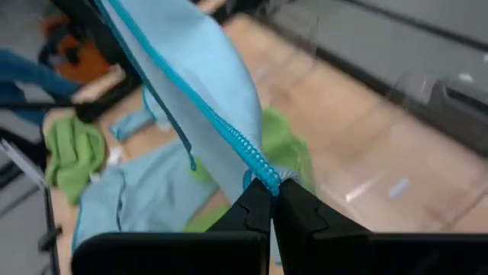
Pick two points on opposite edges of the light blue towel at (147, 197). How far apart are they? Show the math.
True size ~ 28.0 cm
Edges: (77, 225), (195, 179)
Size in pixels = sqrt((195 - 77)**2 + (225 - 179)**2) = 127 px
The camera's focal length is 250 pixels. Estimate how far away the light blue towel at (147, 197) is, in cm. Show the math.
Depth = focal length * true size / size in pixels = 250 * 28.0 / 127 = 55.1 cm
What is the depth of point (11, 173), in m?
0.692
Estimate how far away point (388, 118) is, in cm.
44.9
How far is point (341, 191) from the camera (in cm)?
41.1
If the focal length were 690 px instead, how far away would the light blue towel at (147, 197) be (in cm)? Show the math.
Depth = focal length * true size / size in pixels = 690 * 28.0 / 127 = 152.1 cm
